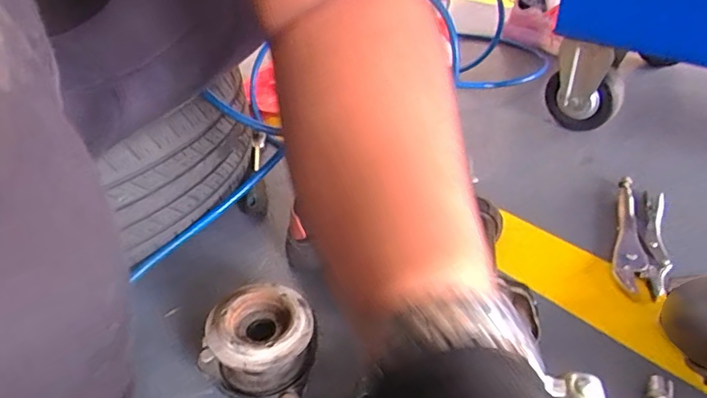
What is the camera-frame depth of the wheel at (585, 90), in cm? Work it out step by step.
Edges: (585, 42), (585, 131)
Actual size parallel to the image plane ≈ 15.6 cm
Size in the image = 131 - 42 = 89 px
Focal length ≈ 480 px
Depth = focal length * actual size / size in the image = 480 * 15.6 / 89 = 84.1 cm
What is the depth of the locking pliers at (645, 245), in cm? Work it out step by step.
Edges: (645, 191), (635, 298)
Actual size parallel to the image plane ≈ 14.1 cm
Size in the image = sqrt((645 - 635)^2 + (298 - 191)^2) = 107 px
Depth = focal length * actual size / size in the image = 480 * 14.1 / 107 = 63.3 cm
